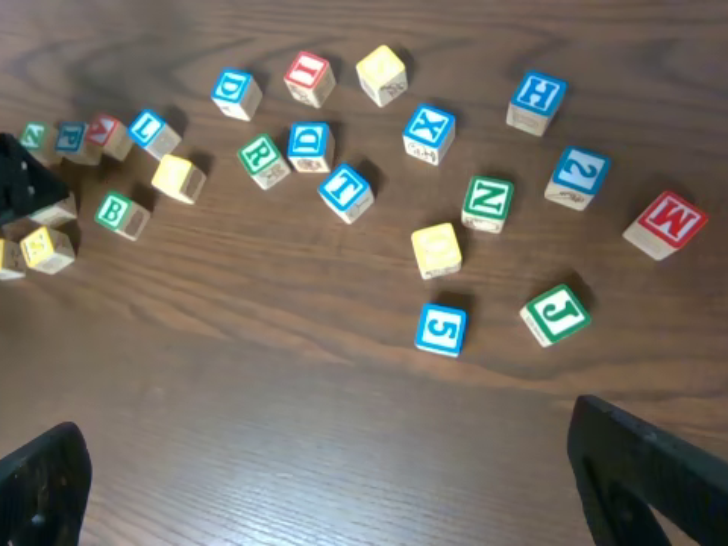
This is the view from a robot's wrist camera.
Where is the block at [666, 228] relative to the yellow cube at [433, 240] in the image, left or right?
right
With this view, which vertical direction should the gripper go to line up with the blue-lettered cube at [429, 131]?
up
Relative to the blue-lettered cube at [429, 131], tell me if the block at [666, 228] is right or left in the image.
right
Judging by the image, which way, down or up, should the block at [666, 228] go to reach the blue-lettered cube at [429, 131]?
up
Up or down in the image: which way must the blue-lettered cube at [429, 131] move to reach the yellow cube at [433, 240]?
down
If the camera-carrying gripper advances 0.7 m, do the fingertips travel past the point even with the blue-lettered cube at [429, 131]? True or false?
true
